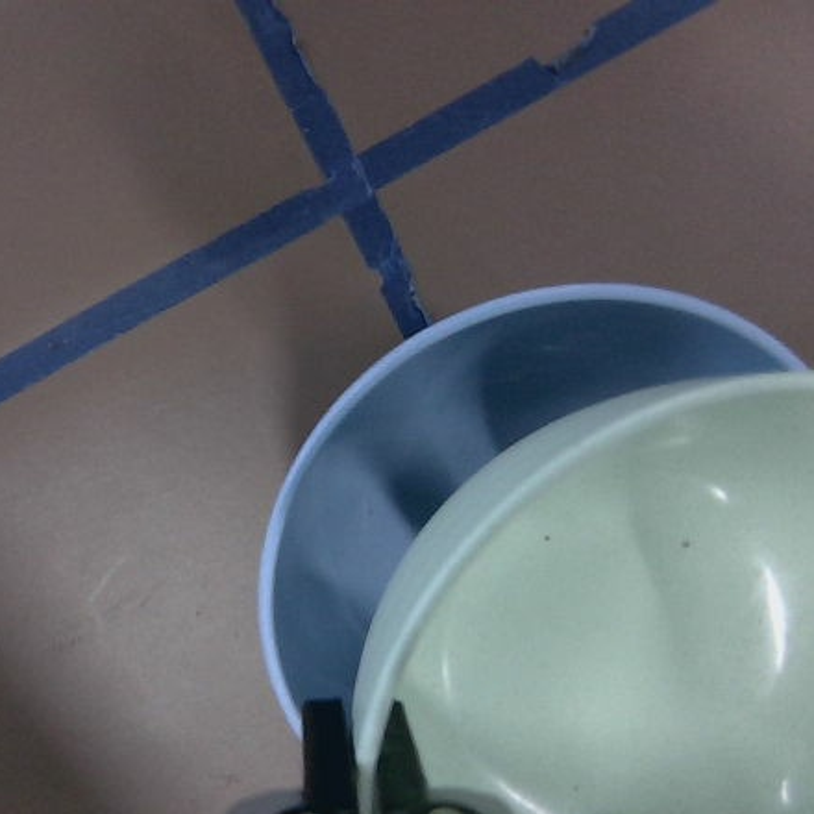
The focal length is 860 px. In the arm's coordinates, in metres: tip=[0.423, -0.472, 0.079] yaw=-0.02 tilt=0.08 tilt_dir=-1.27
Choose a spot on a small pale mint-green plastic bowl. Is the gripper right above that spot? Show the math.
Small pale mint-green plastic bowl: pixel (624, 629)
Spot straight below the gripper: (329, 626)
Gap right in the picture ≈ 0.065 m
Gap up in the picture ≈ 0.008 m
Picture right, in the arm's axes = (cos(yaw), sin(yaw)) = (cos(-0.02), sin(-0.02)) = (1.000, -0.020)
Picture up, in the arm's axes = (-sin(yaw), cos(yaw)) = (0.020, 1.000)
Move = gap right * picture right + gap up * picture up = 0.065 * (1.000, -0.020) + 0.008 * (0.020, 1.000) = (0.065, 0.007) m
New position = tip + move = (0.423, -0.472) + (0.065, 0.007) = (0.488, -0.465) m
Length of the move = sqrt(0.065^2 + 0.007^2) = 0.065 m
Lined up (within 0.02 m)? 0.065 >= 0.02, so no
